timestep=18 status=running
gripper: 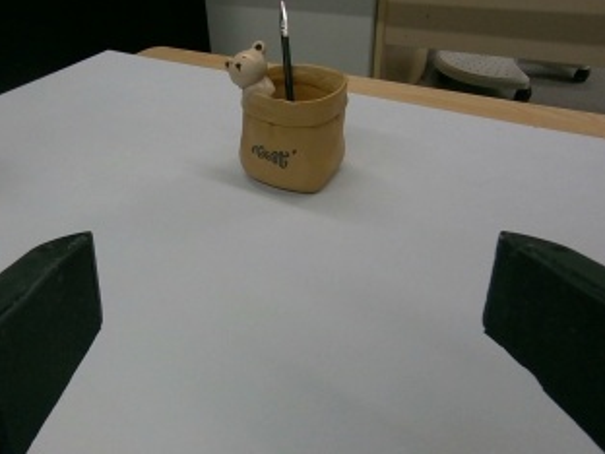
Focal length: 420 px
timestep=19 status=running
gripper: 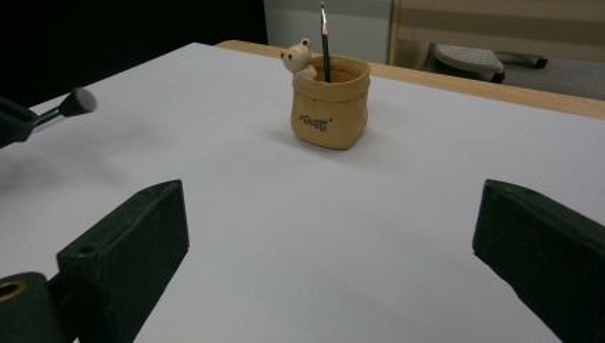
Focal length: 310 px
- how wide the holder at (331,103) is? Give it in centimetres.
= 7.4
